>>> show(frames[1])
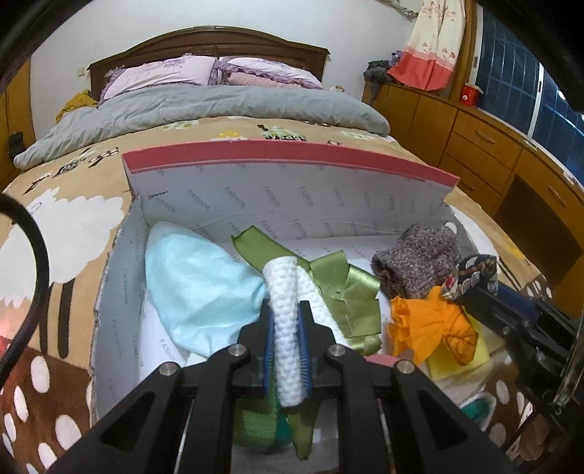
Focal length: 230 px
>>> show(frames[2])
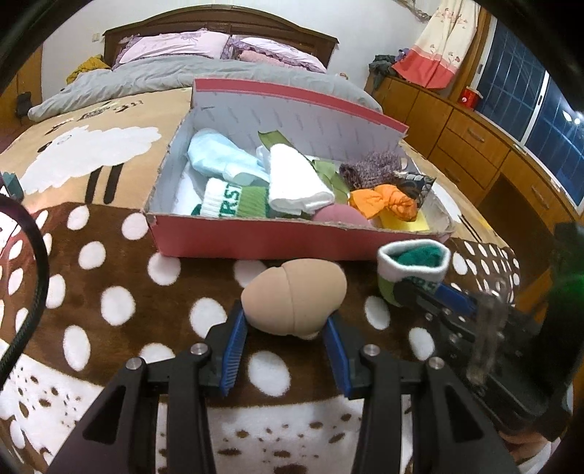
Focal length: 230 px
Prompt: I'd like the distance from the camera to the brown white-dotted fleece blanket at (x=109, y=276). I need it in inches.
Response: 5.0

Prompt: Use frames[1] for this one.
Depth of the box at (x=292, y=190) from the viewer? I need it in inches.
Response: 6.2

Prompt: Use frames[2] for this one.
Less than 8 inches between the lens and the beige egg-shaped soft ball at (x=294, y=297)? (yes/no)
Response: yes

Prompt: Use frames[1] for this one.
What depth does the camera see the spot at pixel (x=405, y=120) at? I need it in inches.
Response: 52.1

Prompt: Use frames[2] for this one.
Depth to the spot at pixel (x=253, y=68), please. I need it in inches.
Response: 26.4

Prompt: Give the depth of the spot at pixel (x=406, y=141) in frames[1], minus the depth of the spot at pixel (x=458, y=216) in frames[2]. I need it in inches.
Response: 40.5

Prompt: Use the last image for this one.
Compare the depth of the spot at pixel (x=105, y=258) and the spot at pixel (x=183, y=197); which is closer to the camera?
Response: spot at pixel (x=105, y=258)

